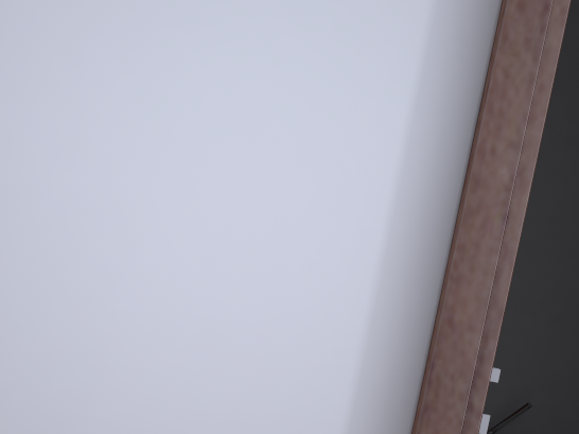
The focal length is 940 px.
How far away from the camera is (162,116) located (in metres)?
1.18

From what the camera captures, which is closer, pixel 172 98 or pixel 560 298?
pixel 172 98

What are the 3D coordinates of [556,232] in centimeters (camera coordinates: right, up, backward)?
(112, -7, -398)

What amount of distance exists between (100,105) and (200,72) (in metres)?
0.13

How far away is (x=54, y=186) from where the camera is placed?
3.85 feet

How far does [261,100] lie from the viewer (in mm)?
1196

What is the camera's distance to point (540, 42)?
1175 mm

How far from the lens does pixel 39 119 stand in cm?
117

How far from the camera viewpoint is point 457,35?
1219 millimetres

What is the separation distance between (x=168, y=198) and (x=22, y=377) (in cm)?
29

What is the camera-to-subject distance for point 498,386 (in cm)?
398

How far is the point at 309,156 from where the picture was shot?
1.21 meters

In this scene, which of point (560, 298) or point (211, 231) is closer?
point (211, 231)

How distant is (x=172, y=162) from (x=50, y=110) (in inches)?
6.5

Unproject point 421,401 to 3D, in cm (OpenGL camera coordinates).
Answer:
(17, -23, -118)

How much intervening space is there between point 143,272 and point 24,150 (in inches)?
8.3

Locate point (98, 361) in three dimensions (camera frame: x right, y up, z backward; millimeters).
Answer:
(-244, -184, -1188)

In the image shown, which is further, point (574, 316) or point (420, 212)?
point (574, 316)

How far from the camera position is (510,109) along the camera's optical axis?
3.86 feet

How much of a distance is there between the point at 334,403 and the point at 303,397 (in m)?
0.04

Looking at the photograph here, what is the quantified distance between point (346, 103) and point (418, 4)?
0.51 feet
